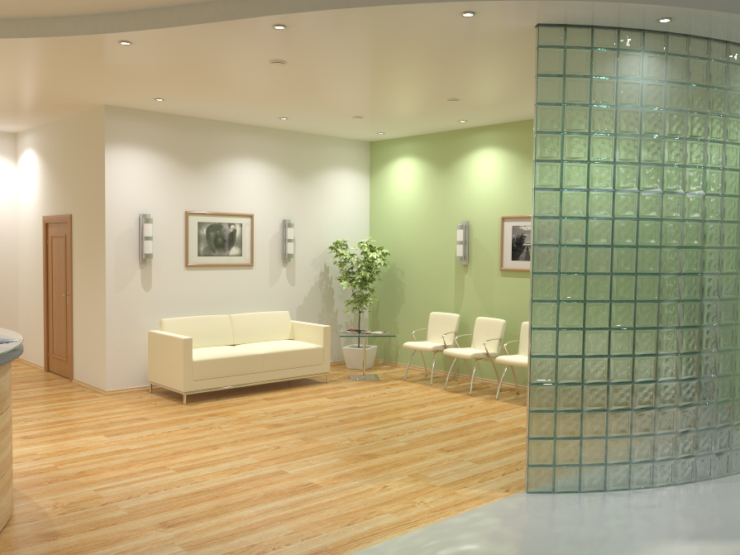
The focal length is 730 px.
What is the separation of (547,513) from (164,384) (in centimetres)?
499

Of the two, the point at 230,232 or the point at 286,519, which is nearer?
the point at 286,519

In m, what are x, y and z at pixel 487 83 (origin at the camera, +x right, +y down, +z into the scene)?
(1.13, -1.86, 7.03)

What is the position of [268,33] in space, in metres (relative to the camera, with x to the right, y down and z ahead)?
(-0.76, -1.82, 5.48)

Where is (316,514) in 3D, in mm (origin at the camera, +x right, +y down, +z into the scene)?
(-356, 1571, 4844)

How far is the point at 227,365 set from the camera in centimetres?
843

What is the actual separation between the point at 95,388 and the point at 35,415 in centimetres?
128

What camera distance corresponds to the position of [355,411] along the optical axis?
786 cm

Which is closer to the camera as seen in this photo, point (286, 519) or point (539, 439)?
point (286, 519)

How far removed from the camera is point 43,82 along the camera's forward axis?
23.9 ft

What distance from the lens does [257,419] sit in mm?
7444

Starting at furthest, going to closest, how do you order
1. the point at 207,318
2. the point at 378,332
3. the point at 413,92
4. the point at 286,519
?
1. the point at 378,332
2. the point at 207,318
3. the point at 413,92
4. the point at 286,519

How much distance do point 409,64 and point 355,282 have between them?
452 cm

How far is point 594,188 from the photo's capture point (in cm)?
524

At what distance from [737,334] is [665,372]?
78 centimetres

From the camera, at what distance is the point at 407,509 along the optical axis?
16.3 ft

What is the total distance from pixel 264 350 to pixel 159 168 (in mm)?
2537

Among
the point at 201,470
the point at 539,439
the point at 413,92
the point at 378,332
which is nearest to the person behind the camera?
the point at 539,439

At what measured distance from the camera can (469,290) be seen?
9.78 meters

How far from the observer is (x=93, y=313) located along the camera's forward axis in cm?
880

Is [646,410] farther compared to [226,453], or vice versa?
[226,453]

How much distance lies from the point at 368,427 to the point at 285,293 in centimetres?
348

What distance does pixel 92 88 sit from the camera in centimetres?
756
